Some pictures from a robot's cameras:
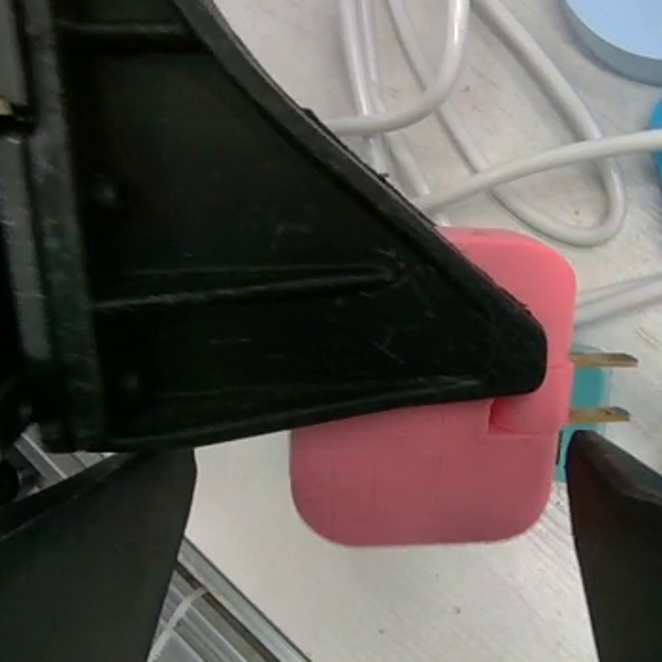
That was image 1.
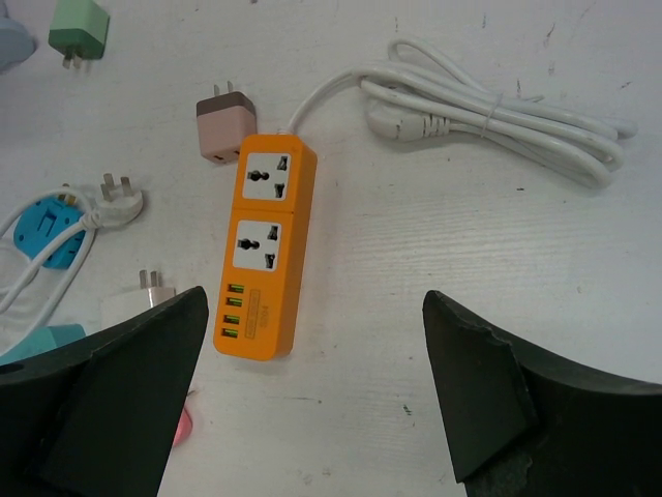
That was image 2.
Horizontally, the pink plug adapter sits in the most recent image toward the left.
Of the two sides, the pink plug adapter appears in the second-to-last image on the right.
